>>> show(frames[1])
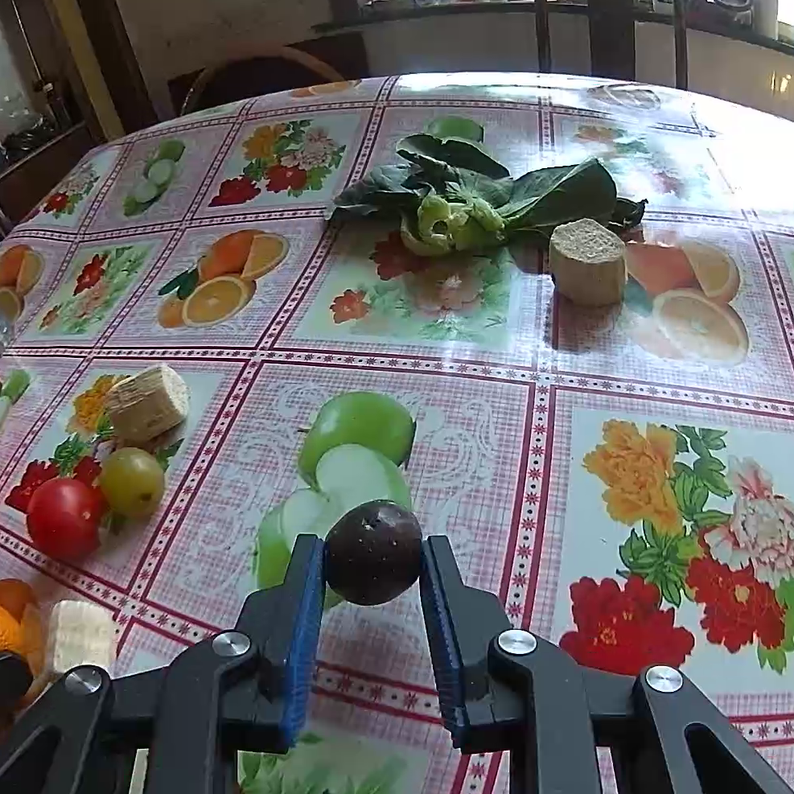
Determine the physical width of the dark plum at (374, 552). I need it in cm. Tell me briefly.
About 2.3 centimetres, judging by the image.
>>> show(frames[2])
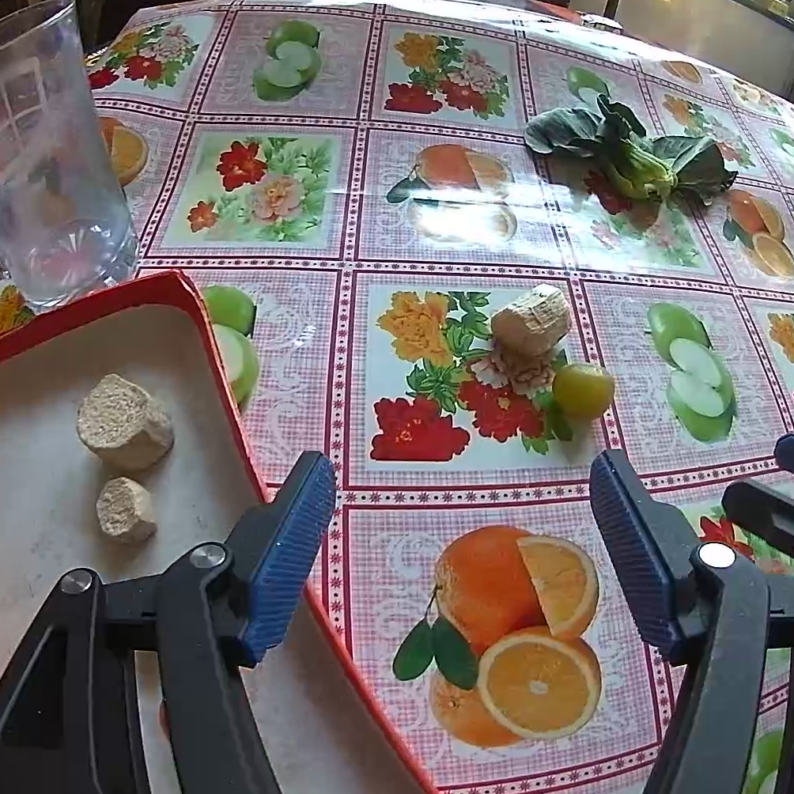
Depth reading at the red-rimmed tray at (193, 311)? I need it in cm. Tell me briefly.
Maybe 18.8 centimetres.
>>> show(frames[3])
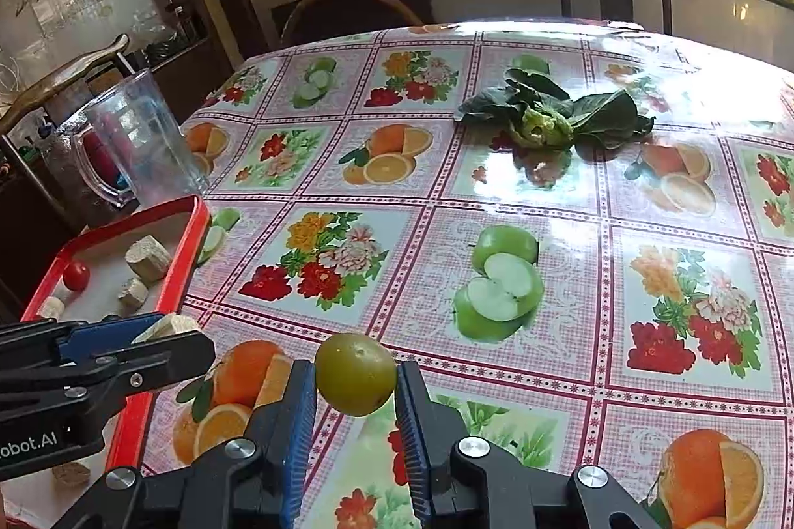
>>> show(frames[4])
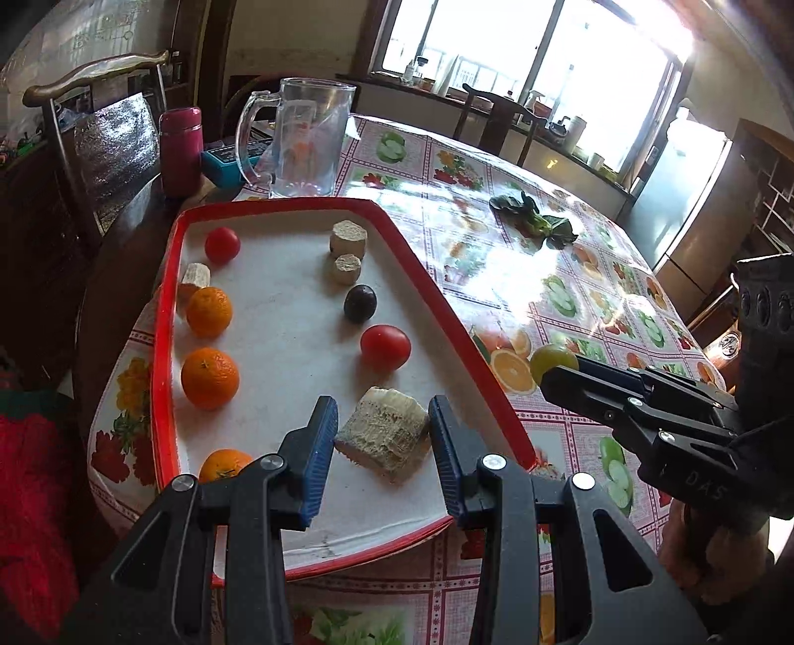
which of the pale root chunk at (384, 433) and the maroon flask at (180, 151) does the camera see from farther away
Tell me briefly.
The maroon flask is the farther one.
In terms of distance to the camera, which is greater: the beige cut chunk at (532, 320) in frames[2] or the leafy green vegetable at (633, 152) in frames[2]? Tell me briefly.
The leafy green vegetable lies farther out.
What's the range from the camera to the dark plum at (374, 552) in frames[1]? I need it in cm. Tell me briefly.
About 11.2 centimetres from the camera.
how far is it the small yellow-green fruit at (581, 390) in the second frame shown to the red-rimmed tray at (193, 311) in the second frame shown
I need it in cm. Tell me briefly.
Estimated: 17.1 centimetres.
